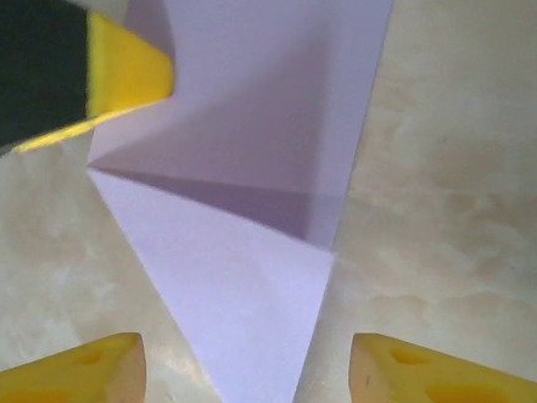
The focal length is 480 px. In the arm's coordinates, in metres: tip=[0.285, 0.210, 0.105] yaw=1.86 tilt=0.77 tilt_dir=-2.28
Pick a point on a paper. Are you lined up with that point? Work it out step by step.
Paper: at (222, 180)
Going straight down, the gripper lands at: (365, 311)
Gap right in the picture ~ -0.048 m
Gap up in the picture ~ 0.050 m
Picture right, in the arm's axes = (cos(yaw), sin(yaw)) = (cos(1.86), sin(1.86)) = (-0.285, 0.958)
Picture up, in the arm's axes = (-sin(yaw), cos(yaw)) = (-0.958, -0.285)
Move = gap right * picture right + gap up * picture up = -0.048 * (-0.285, 0.958) + 0.050 * (-0.958, -0.285) = (-0.034, -0.060) m
Goal = tip + move = (0.285, 0.210) + (-0.034, -0.060) = (0.251, 0.150) m
Length of the move = sqrt((-0.034)**2 + (-0.060)**2) = 0.069 m
Lined up (within 0.02 m)? 0.069 >= 0.02, so no
